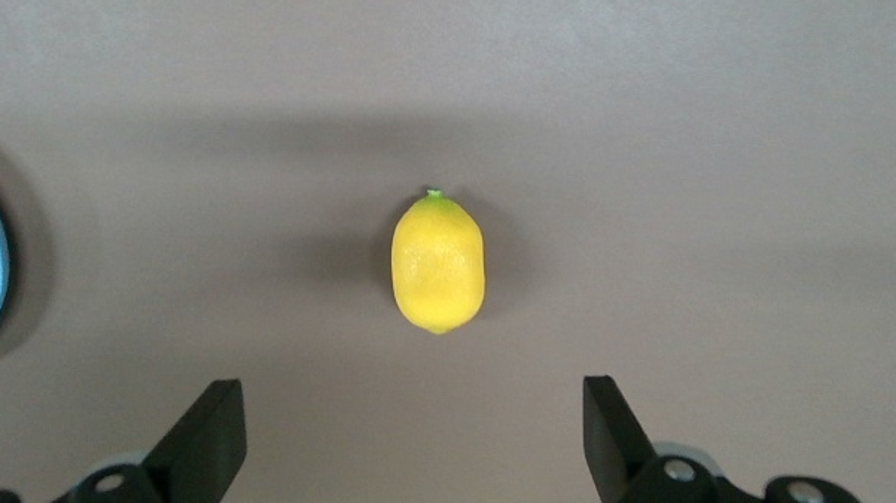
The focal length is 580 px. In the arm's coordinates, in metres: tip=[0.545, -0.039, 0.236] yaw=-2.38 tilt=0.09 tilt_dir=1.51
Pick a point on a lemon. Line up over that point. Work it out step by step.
Lemon: pixel (438, 240)
Spot straight below the gripper: (452, 216)
Error right in the image ≈ -0.008 m
Error up in the image ≈ -0.012 m
Image right, in the arm's axes = (cos(yaw), sin(yaw)) = (cos(-2.38), sin(-2.38)) = (-0.724, -0.690)
Image up, in the arm's axes = (-sin(yaw), cos(yaw)) = (0.690, -0.724)
Move = error right · image right + error up · image up = -0.008 · (-0.724, -0.690) + (-0.012) · (0.690, -0.724) = (-0.002, 0.014) m
Target = tip + move = (0.545, -0.039) + (-0.002, 0.014) = (0.543, -0.025) m
Length of the move = √((-0.002)² + 0.014²) = 0.014 m
Lined up already (within 0.02 m)? 0.014 < 0.02, so yes
